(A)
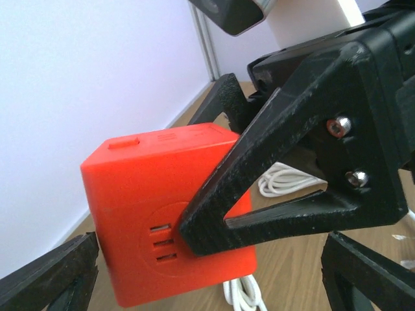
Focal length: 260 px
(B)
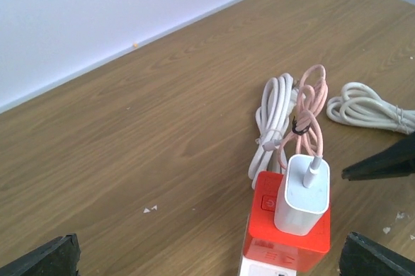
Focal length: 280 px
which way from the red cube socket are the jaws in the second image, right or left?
left
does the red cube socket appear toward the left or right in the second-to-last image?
left
